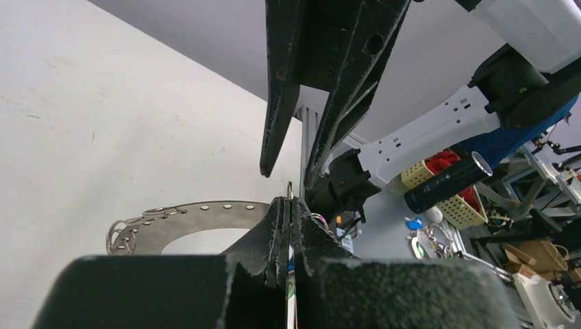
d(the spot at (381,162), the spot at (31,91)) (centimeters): 51
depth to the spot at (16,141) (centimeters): 35
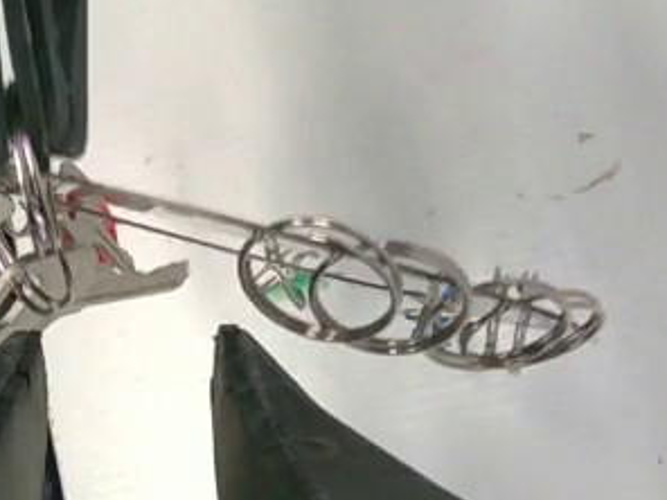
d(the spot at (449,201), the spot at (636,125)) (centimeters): 7
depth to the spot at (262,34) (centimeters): 40
